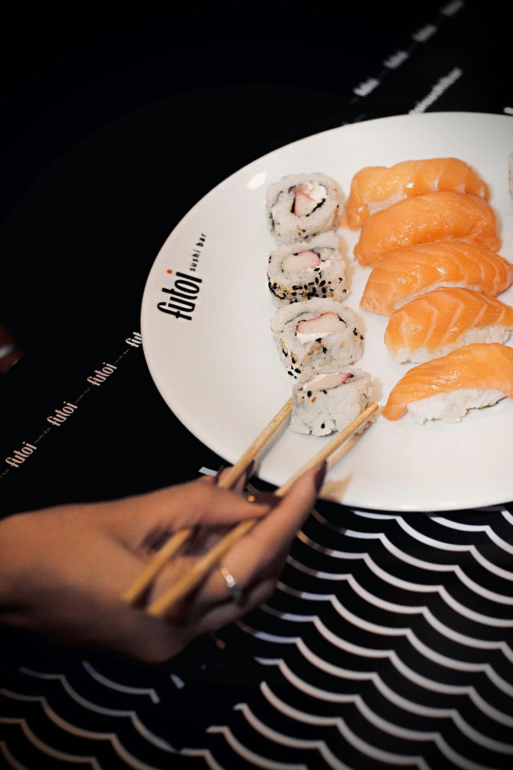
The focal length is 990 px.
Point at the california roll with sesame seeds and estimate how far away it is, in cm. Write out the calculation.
Position in the image: (316, 334)
Endpoints: (273, 333), (362, 336)
Size in the image = sqrt((362 - 273)**2 + (336 - 333)**2) = 89 px
True size ~ 4.2 cm
Distance from the camera = focal length * true size / size in the image = 990 * 4.2 / 89 = 46.7 cm
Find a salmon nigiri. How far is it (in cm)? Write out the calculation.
Position in the image: (428, 224)
Endpoints: (359, 236), (494, 213)
Size in the image = sqrt((494 - 359)**2 + (236 - 213)**2) = 137 px
True size ~ 6.9 cm
Distance from the camera = focal length * true size / size in the image = 990 * 6.9 / 137 = 49.9 cm
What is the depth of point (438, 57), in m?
0.60
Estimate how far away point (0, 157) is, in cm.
58.2
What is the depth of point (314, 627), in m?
0.37
